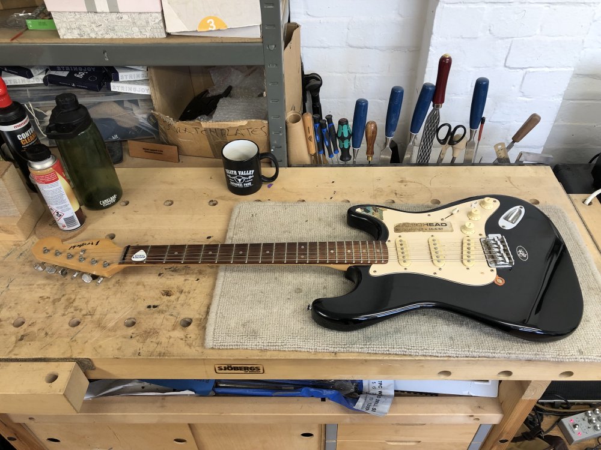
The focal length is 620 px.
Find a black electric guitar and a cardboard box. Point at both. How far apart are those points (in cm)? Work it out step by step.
Black electric guitar: pixel (398, 266), depth ≈ 108.8 cm
Cardboard box: pixel (215, 132), depth ≈ 134.2 cm
Offset across the image ≈ 44.6 cm
Depth offset = 134.2 - 108.8 = 25.4 cm
Distance = sqrt(offset across the image^2 + depth offset^2) = sqrt(44.6^2 + 25.4^2) = 51.3 cm
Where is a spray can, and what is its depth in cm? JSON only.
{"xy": [54, 188], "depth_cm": 114.1}
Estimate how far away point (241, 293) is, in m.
1.100
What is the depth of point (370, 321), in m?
1.032
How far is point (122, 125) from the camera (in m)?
1.407
